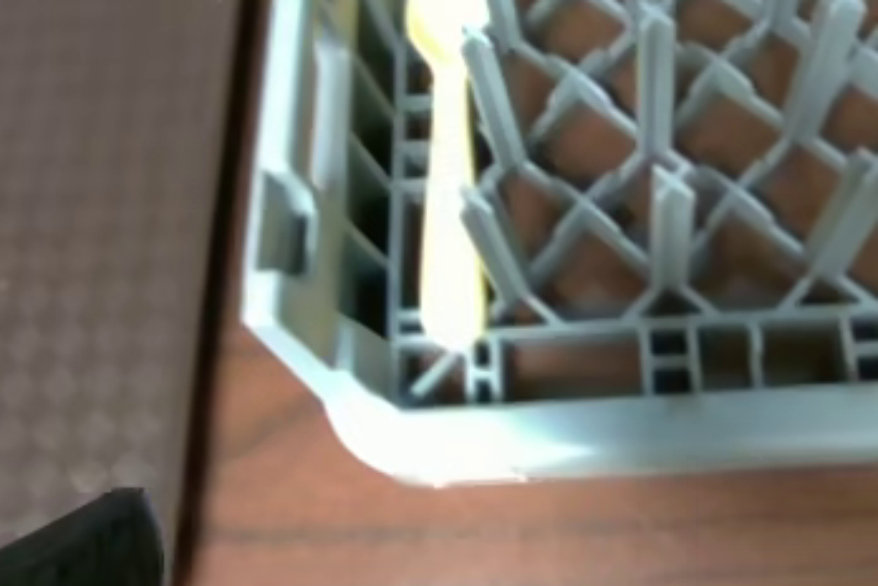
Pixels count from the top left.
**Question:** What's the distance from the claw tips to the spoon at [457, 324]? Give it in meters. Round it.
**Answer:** 0.19 metres

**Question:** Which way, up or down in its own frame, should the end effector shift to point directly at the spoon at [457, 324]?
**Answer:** down

